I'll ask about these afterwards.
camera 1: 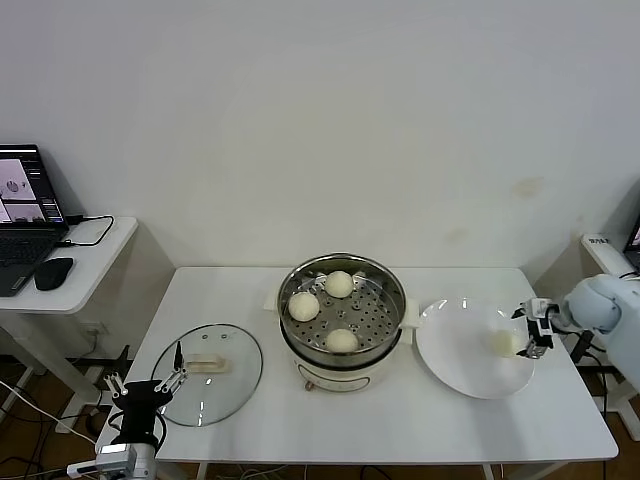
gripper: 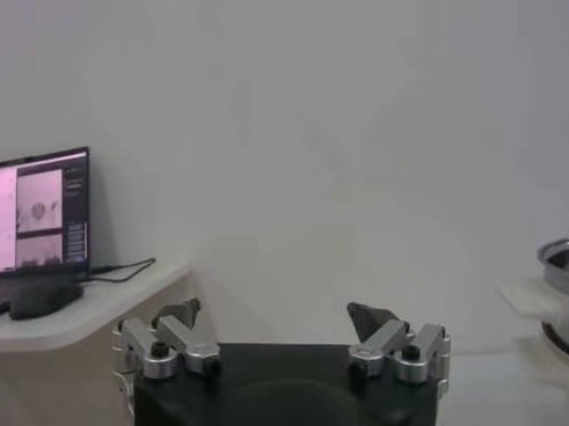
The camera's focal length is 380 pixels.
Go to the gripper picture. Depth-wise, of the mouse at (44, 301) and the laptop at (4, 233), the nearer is the mouse.
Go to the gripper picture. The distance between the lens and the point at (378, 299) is 66.8 centimetres.
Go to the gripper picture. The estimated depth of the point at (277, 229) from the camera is 69.4 centimetres.
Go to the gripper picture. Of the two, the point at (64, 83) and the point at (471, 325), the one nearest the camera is the point at (471, 325).
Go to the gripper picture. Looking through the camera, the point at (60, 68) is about 75.7 centimetres away.
